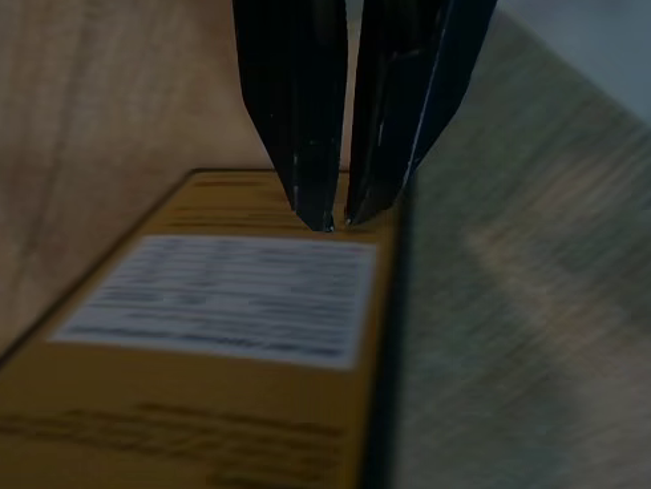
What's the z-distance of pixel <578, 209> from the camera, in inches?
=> Approximately 6.5in.
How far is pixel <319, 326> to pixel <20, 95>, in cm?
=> Approximately 13.9cm.
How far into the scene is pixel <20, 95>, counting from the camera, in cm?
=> Around 17.2cm.
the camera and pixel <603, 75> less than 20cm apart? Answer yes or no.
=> Yes.
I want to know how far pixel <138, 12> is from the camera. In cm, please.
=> 15.4cm, roughly.
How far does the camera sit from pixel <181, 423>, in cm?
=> The depth is 8.7cm.
